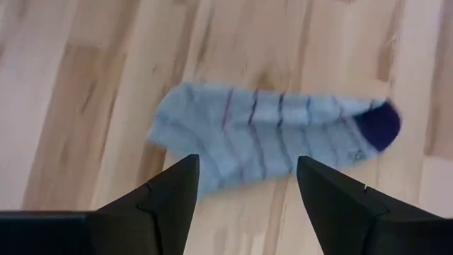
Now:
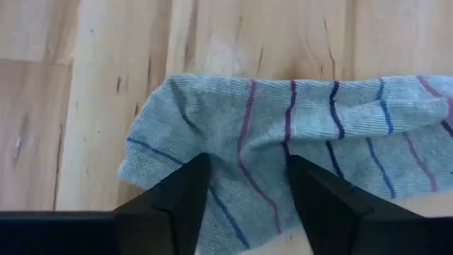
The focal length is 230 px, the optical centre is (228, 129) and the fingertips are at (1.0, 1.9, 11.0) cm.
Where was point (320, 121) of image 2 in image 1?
[271, 114]
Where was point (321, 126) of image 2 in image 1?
[271, 116]
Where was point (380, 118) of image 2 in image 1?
[304, 115]
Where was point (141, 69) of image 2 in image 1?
[170, 63]
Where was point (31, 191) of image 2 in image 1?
[90, 130]
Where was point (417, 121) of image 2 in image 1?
[324, 118]
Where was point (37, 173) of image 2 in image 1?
[96, 119]
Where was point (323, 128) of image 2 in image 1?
[271, 117]
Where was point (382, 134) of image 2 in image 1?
[306, 124]
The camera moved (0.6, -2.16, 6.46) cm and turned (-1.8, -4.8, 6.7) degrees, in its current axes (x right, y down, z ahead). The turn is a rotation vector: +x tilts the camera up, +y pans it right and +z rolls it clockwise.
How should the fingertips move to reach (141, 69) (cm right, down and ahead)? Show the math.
Match in image 1: (170, 63)
Lens distortion: small
With the camera's turn undone = (170, 63) rotated by (1.8, 4.8, -6.7) degrees = (182, 63)
Shift in x = 182 - 141 = 41 px
Pixels from centre = 182 - 228 = -46 px
Depth = (focal length × move right - pixels from centre × move ahead) / shift = (230 × 0.6 - (-46) × 6.46) / 41 = (138 - (-297.16)) / 41 = 435.16 / 41 = 10.6 cm
Right of the camera = (x - centre x) × depth / focal length = (141 - 228) × 10.6 / 230 = -4.0 cm
Down from the camera = (y - centre y) × depth / focal length = (69 - 129) × 10.6 / 230 = -2.8 cm
From the fingertips = (right, down, depth) - fingertips = (-4.0, -2.8, 10.6) - (1.0, 1.9, 11.0) = (-5.0, -4.7, -0.4) cm
Between the fingers? no
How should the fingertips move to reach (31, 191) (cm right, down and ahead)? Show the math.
Match in image 1: (90, 130)
Lens distortion: small
With the camera's turn undone = (90, 130) rotated by (1.8, 4.8, -6.7) degrees = (116, 137)
Shift in x = 116 - 31 = 85 px
Pixels from centre = 116 - 228 = -112 px
Depth = (focal length × move right - pixels from centre × move ahead) / shift = (230 × 0.6 - (-112) × 6.46) / 85 = (138 - (-723.52)) / 85 = 861.52 / 85 = 10.1 cm
Right of the camera ≈ -8.8 cm
Down from the camera ≈ 2.8 cm
From the fingertips = (right, down, depth) - fingertips = (-8.8, 2.8, 10.1) - (1.0, 1.9, 11.0) = (-9.8, 0.9, -0.9) cm
Between the fingers? no
